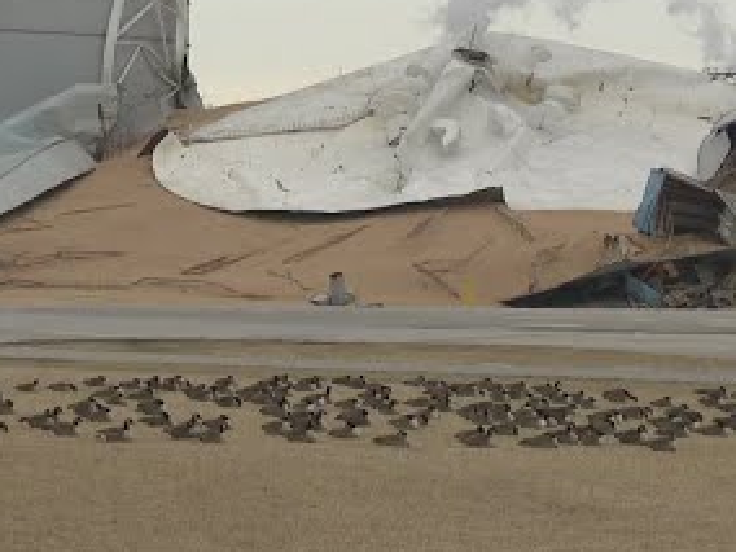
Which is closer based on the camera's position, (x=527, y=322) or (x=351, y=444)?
(x=351, y=444)

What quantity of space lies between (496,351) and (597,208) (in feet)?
87.9

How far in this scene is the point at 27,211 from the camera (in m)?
74.9

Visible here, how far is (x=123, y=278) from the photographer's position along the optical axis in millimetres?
69402

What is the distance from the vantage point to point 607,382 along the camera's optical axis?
36.2m

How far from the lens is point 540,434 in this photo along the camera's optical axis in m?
27.1

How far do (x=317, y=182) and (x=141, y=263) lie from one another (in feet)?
23.2

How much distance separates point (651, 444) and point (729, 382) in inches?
396

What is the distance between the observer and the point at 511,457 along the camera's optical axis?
82.3 ft

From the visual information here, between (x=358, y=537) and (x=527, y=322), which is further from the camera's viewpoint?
(x=527, y=322)

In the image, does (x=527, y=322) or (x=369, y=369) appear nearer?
(x=369, y=369)

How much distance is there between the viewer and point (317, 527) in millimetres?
19250

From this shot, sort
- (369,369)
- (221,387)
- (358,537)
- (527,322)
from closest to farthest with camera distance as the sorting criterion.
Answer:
(358,537), (221,387), (369,369), (527,322)

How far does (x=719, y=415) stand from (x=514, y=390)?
13.6 feet

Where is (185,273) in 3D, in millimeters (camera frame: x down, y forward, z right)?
(-75, 69718, -5178)

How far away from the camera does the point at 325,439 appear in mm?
26896

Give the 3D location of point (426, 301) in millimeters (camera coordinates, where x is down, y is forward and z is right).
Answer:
(694, 65633, 1562)

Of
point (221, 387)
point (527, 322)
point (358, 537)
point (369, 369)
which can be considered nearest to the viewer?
point (358, 537)

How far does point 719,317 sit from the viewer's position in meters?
57.1

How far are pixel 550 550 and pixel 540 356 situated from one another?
2434 centimetres

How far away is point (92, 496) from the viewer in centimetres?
2141

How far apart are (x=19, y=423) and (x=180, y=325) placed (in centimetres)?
2409

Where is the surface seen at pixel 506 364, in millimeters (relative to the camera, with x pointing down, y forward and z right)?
(1458, 40512, 2293)
